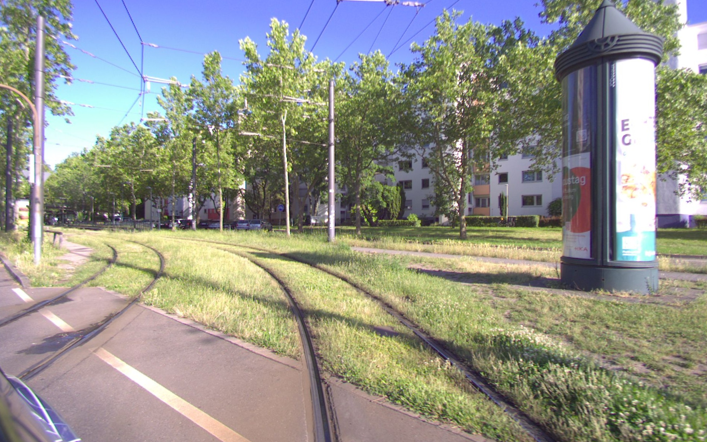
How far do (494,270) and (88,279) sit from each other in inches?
365

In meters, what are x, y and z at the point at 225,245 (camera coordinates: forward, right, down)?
(17.37, -5.82, 1.08)

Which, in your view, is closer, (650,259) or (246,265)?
(650,259)

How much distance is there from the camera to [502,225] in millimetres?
35830

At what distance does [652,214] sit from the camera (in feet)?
21.8

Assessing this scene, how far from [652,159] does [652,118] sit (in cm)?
69

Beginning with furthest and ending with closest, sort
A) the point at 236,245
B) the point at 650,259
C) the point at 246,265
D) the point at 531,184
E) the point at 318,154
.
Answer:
the point at 531,184 → the point at 318,154 → the point at 236,245 → the point at 246,265 → the point at 650,259

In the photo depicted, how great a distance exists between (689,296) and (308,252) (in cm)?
1010

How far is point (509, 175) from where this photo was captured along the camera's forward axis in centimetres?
4581

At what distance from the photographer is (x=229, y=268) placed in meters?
9.71

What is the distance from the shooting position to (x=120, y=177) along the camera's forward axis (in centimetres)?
5770

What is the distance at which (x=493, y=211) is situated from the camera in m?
47.0

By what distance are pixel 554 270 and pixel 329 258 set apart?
235 inches

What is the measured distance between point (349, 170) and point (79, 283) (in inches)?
1158

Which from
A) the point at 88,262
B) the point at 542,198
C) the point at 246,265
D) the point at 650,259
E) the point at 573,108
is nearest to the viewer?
the point at 650,259

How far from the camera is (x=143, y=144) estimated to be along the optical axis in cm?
3721

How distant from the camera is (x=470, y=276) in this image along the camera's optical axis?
8546 millimetres

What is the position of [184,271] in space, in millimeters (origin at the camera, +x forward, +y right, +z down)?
(9496, -4193, 1221)

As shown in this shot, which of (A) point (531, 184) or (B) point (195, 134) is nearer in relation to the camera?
(B) point (195, 134)

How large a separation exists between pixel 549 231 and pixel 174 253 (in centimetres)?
2752

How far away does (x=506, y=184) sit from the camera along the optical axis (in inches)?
1813

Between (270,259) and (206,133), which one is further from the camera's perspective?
(206,133)

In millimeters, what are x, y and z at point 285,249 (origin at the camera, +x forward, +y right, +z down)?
(15128, -2663, 1083)
